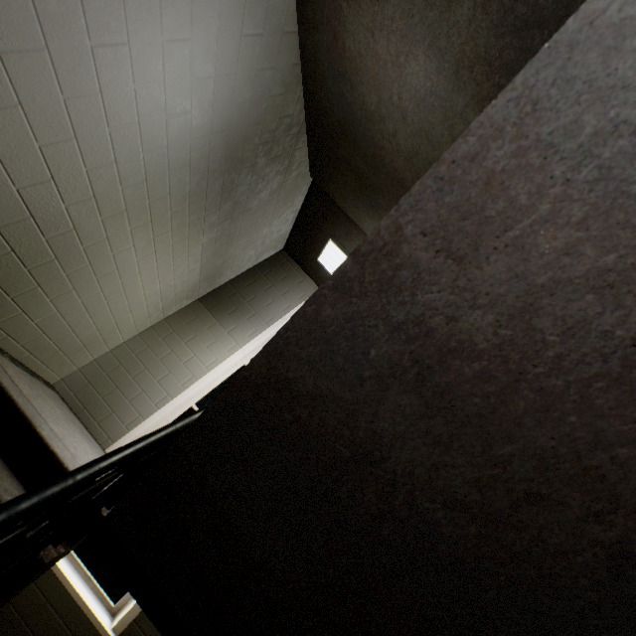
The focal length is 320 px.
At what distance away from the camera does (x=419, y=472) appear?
823mm

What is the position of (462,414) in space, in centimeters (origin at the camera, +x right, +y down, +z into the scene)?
(34, 23, 74)

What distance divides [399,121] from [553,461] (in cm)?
194

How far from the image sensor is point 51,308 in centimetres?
241

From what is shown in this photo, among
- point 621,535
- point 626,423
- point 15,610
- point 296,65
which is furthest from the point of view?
point 15,610

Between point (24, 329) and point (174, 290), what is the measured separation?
54.9 inches

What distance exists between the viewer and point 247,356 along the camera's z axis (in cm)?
430

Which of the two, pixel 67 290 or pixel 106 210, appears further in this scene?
pixel 67 290

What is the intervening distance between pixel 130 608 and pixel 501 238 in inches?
157

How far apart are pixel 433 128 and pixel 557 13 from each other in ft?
2.49

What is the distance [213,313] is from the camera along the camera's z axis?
4.21 metres

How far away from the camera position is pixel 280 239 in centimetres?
473

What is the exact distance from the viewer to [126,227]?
7.61 ft

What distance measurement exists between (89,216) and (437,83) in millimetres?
2140

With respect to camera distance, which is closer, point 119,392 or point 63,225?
point 63,225

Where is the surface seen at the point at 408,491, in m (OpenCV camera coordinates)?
(0.24, 0.46, 0.85)

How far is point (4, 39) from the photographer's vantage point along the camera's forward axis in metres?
1.17

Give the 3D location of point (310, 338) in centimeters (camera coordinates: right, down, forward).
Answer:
(-2, 5, 85)

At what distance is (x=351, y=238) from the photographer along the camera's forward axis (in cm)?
401

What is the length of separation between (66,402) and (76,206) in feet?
7.40

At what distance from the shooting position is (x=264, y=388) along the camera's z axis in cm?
95

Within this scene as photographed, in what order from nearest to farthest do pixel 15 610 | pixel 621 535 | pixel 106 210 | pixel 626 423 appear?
pixel 626 423 < pixel 621 535 < pixel 106 210 < pixel 15 610
